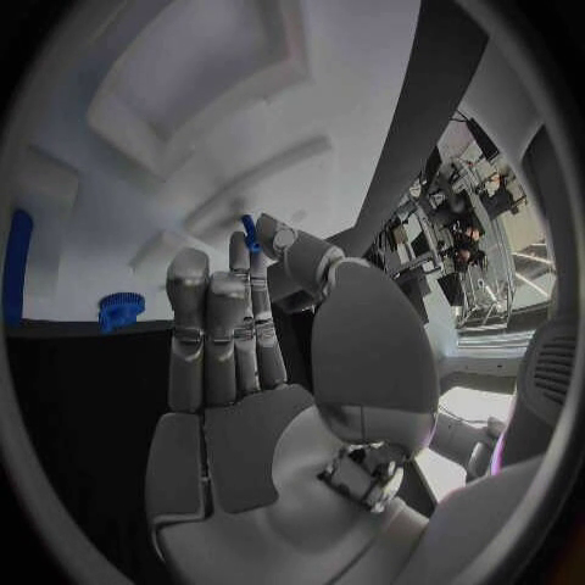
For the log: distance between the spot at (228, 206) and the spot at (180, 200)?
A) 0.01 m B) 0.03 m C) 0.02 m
B) 0.03 m

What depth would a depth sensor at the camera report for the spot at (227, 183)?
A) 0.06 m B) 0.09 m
B) 0.09 m

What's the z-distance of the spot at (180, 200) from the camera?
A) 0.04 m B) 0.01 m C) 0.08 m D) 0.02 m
C) 0.08 m

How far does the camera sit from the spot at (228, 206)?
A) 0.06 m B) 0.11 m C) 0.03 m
B) 0.11 m

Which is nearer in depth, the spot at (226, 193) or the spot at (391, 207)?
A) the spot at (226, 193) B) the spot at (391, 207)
A) the spot at (226, 193)

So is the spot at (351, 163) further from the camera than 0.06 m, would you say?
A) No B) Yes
B) Yes

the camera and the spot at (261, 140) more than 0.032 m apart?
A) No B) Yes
B) Yes

